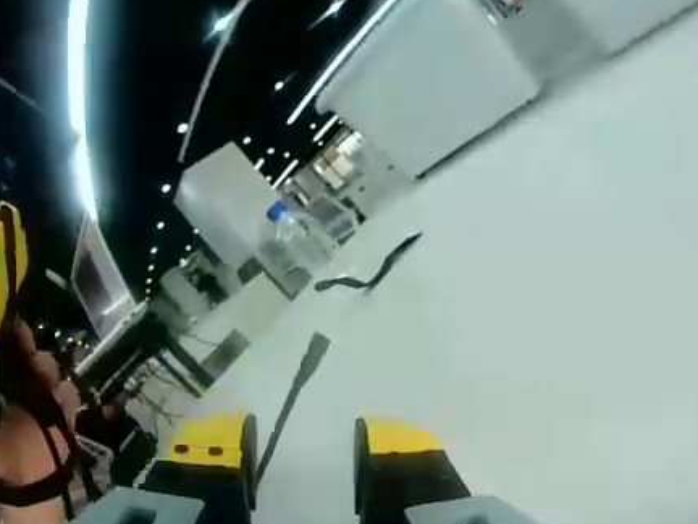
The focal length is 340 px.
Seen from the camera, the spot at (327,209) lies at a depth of 132.7 in.
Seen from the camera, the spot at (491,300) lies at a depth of 7.2 in.
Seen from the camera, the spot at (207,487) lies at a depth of 2.5 in.
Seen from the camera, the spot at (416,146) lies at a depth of 26.1 in.
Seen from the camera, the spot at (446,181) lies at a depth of 20.4 in.
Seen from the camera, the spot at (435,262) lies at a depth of 11.6 in.
